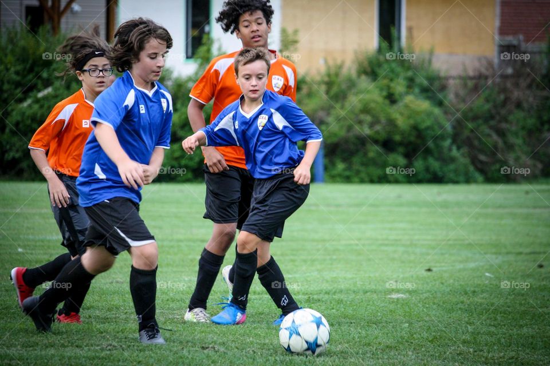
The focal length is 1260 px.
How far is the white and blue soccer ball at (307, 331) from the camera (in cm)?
760.2
